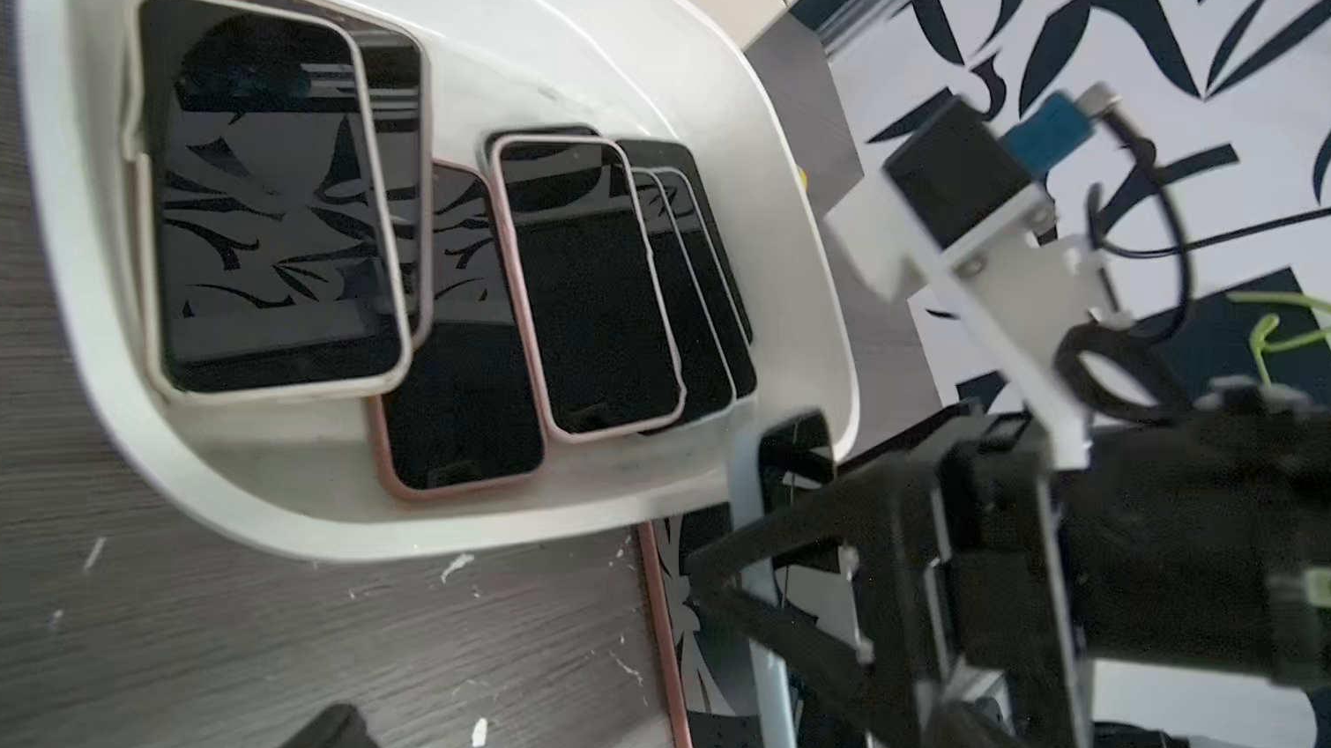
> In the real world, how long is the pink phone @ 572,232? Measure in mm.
155 mm.
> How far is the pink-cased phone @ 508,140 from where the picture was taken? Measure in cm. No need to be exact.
30 cm.
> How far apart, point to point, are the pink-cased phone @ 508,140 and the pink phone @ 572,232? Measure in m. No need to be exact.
0.05 m.
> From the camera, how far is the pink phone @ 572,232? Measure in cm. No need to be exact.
30 cm.
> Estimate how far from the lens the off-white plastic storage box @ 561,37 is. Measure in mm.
357 mm.
